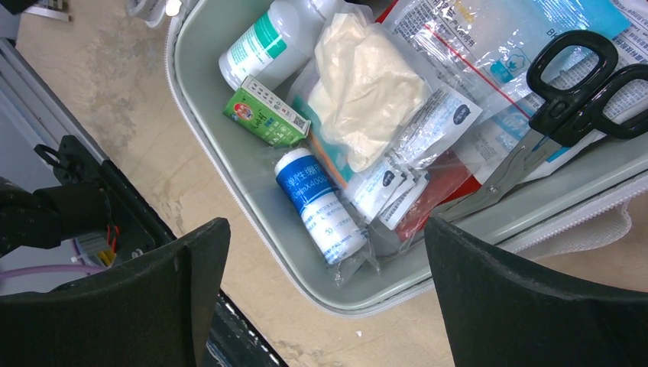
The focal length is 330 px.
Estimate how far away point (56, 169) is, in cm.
44.0
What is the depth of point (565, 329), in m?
0.061
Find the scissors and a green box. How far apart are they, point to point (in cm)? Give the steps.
Scissors: pixel (570, 115), depth ≈ 16.8 cm
Green box: pixel (257, 110), depth ≈ 23.4 cm
Difference in the image plane ≈ 17.5 cm
Depth difference = 23.4 - 16.8 = 6.6 cm
Total distance = √(difference in the image plane² + depth difference²) = √(17.5² + 6.6²) = 18.7 cm
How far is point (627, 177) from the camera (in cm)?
13.7
